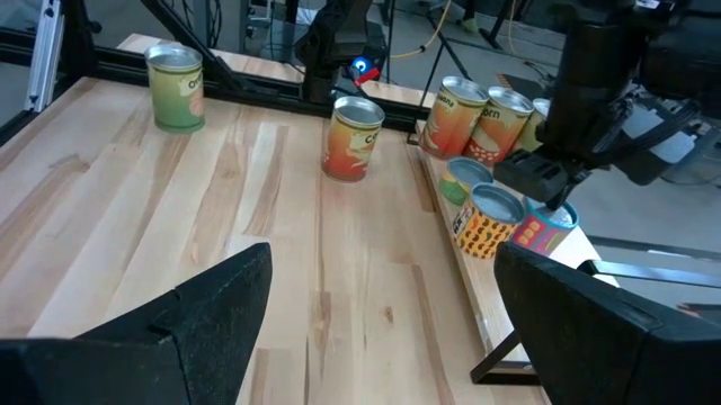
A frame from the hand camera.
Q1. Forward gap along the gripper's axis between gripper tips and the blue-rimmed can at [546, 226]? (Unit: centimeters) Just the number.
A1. 26.5

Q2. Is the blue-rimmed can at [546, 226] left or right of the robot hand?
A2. right

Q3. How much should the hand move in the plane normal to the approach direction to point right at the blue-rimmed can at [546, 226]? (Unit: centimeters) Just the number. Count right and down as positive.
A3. [19.4, 11.0]

